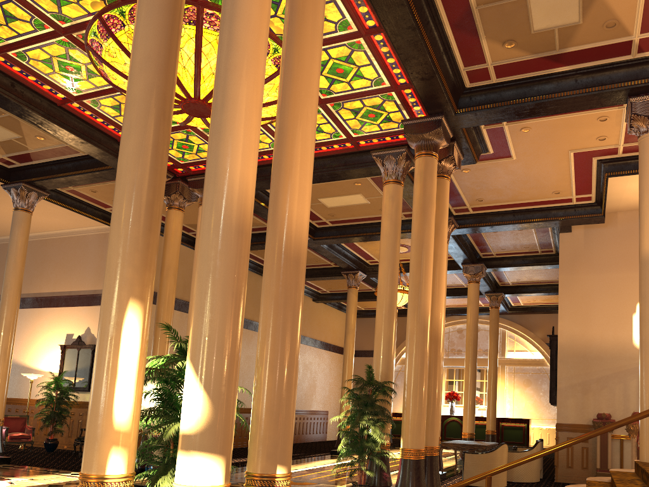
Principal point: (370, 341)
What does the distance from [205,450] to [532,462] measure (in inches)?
397

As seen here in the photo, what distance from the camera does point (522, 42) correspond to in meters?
7.06

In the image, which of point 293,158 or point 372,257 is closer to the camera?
point 293,158

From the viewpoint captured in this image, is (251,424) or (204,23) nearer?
(251,424)

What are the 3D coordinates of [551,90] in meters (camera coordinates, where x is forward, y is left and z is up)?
(7.76, -2.54, 3.53)

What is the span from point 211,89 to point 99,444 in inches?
218

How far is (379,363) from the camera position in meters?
9.13

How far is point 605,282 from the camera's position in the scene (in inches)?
505

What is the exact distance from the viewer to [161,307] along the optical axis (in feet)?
36.1

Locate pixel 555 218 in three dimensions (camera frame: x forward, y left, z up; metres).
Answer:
(12.54, -4.23, 2.80)

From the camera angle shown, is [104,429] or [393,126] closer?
[104,429]

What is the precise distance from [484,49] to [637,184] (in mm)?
5893

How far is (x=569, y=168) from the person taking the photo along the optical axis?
417 inches

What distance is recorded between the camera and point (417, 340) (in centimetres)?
808

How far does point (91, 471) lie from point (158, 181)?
7.05 feet

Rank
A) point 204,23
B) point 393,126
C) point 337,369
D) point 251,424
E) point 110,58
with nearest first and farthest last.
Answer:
point 251,424 < point 204,23 < point 110,58 < point 393,126 < point 337,369

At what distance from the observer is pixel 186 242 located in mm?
15886

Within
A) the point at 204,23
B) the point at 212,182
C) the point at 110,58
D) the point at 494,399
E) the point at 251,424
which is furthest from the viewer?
the point at 494,399

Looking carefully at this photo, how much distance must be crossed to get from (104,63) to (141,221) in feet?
15.7

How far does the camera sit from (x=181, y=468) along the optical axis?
11.6 ft

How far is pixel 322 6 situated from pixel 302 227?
2.03m

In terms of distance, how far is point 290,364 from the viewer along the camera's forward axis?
439 cm

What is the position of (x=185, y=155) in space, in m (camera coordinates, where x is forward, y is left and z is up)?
(10.71, 3.60, 3.61)
